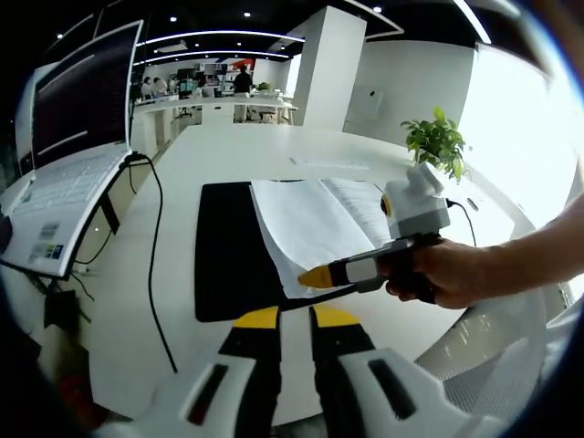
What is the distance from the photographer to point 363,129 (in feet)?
10.33

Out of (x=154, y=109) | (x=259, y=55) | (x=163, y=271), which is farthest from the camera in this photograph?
(x=259, y=55)

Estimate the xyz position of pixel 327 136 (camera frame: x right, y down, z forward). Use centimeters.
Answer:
(17.8, -45.3, 97.9)

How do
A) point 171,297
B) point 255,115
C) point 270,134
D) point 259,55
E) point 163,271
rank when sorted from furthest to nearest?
point 259,55 → point 255,115 → point 270,134 → point 163,271 → point 171,297

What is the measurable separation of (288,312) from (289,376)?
0.08 meters

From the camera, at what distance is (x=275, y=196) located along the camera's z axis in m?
0.41

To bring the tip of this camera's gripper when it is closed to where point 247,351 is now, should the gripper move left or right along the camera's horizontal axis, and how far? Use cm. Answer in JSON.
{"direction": "left", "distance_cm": 2.4}

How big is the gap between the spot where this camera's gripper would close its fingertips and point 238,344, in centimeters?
5.4

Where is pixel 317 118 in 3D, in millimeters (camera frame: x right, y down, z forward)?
(351, -1581, 2714)

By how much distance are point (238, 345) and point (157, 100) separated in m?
5.62

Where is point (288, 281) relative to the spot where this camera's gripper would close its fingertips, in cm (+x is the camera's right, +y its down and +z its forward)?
(-1.2, 2.7, 13.7)

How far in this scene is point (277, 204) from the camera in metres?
0.39

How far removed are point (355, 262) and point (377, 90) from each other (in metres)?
3.65

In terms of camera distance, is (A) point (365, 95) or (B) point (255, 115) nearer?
(A) point (365, 95)

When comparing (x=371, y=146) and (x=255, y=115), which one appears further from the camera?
(x=255, y=115)

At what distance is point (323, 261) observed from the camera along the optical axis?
0.29 meters

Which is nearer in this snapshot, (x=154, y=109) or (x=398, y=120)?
(x=154, y=109)

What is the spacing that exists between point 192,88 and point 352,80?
14.005 feet

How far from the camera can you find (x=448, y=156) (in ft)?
2.05

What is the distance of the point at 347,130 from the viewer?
3.52 metres

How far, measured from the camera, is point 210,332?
179 mm

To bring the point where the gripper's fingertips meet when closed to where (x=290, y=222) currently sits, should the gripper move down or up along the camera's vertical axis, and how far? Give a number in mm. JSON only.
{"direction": "up", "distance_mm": 53}

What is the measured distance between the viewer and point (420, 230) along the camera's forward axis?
0.17 metres

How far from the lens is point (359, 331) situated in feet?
0.24

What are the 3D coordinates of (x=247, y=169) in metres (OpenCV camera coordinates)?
(-0.129, -0.137, 0.506)

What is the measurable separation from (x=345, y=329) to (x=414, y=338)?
0.741ft

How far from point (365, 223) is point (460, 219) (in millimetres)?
506
